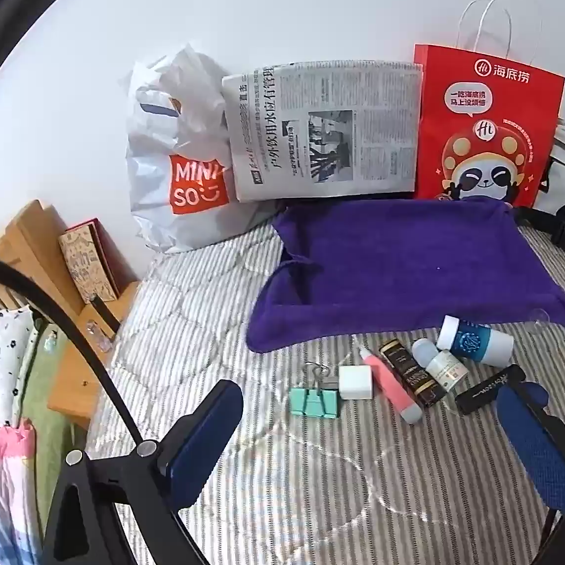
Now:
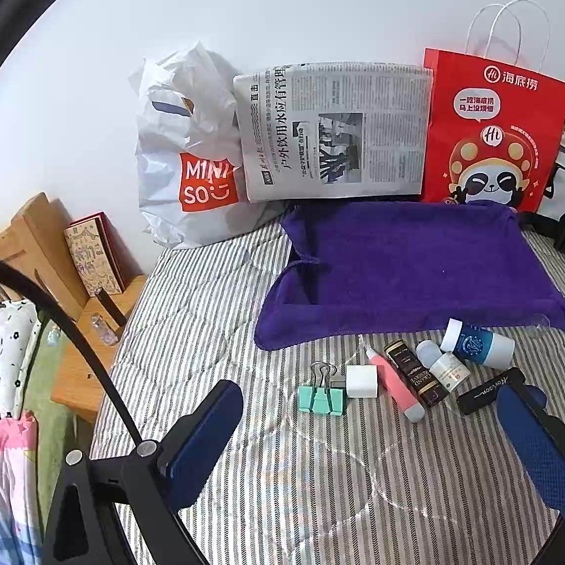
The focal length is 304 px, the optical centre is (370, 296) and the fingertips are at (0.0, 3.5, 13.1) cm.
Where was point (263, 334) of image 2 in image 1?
[254, 336]
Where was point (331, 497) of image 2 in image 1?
[327, 503]
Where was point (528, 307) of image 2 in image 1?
[527, 302]
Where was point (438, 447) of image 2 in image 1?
[437, 448]
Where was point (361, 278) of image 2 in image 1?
[354, 277]
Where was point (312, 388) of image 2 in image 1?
[304, 390]
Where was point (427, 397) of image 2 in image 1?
[424, 397]
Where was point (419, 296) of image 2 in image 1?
[414, 295]
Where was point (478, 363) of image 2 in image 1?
[476, 361]
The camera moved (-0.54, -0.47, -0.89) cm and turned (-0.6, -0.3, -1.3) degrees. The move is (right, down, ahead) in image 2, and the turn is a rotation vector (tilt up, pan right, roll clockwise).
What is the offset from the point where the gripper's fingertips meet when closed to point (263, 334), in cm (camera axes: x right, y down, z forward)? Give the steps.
Match in image 1: (254, 336)
Lens distortion: small
Without the rotation = (254, 336) rotated by (0.6, 0.3, 1.3) degrees = (255, 330)
Shift in x = 255 − 263 = -8 px, too small to triangulate
Depth by eye ≈ 30.7 cm
Right of the camera ≈ -11.4 cm
Down from the camera ≈ 4.1 cm
Offset = (right, down, depth) − fingertips = (-11.4, 4.1, 30.7) − (0.0, 3.5, 13.1) = (-11.4, 0.6, 17.6) cm
Would the fingertips close on that exact spot? no
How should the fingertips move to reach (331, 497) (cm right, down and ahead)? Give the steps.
Match in image 1: (327, 503)
Lens distortion: too large to triangulate
Depth by eye ≈ 21.3 cm
Right of the camera ≈ -3.2 cm
Down from the camera ≈ 16.9 cm
Offset = (right, down, depth) − fingertips = (-3.2, 16.9, 21.3) − (0.0, 3.5, 13.1) = (-3.2, 13.4, 8.2) cm
Would the fingertips close on that exact spot? no
